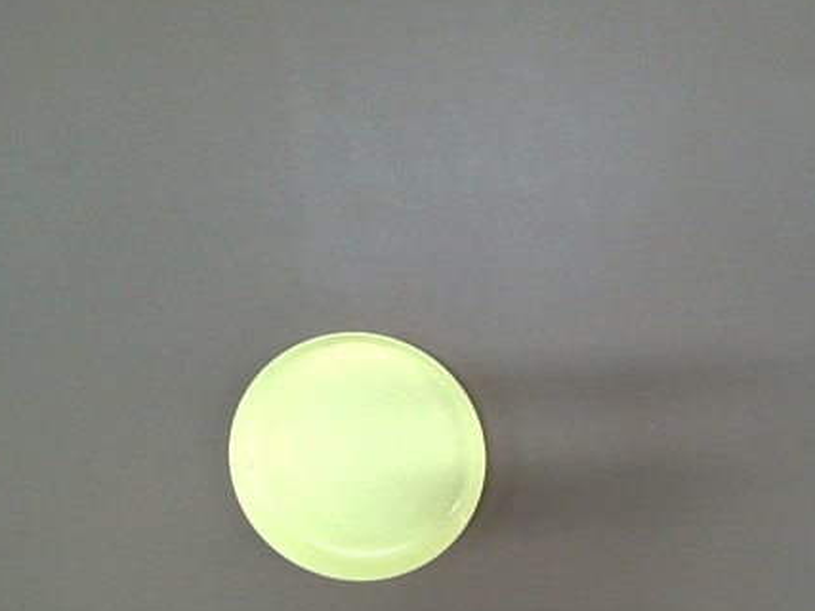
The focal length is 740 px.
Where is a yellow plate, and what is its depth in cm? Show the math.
Position in the image: (355, 455)
Edges: (229, 456), (483, 456)
Apparent size = 483 - 229 = 254 px
True size: about 18.6 cm
Distance from the camera = focal length * true size / apparent size = 740 * 18.6 / 254 = 54.2 cm
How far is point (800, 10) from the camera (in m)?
0.505
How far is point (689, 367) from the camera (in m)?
0.540
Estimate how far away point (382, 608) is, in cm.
56.6
